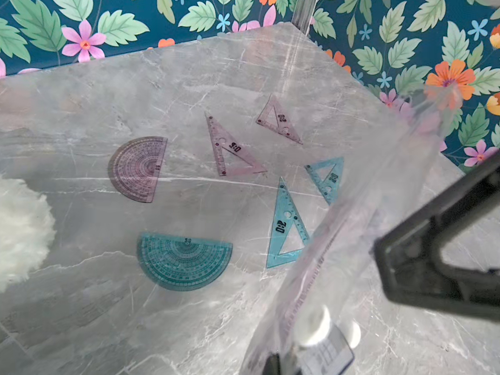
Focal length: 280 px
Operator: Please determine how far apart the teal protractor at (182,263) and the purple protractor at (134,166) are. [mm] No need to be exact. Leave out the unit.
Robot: 137
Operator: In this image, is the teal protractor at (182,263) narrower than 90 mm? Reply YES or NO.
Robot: YES
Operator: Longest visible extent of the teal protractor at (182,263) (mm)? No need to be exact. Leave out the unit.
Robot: 89
